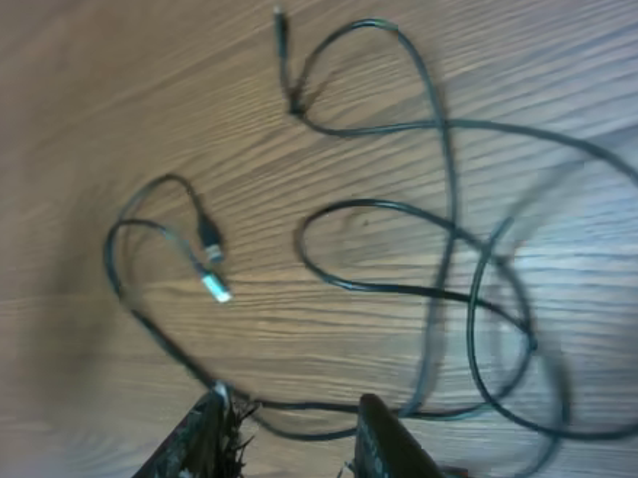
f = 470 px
Which of these is closer to the viewer: the spot at (157, 262) or the spot at (426, 55)? The spot at (426, 55)
Tell me the distance from the camera to the spot at (146, 320). Use cm. No need to be exact. Roughly 48 centimeters
The spot at (102, 54) — depth, in cm? No need to be exact. Roughly 55 centimeters
Quick one: the spot at (122, 230) or the spot at (356, 331), which is farther out from the camera? The spot at (122, 230)
What is the depth value of the spot at (589, 151), in cm? No need to be exact. Roughly 28 centimeters
In three-dimensional space, how far apart are the spot at (102, 54) and the spot at (146, 320), in cm? No need to be exact. Roughly 32 centimeters
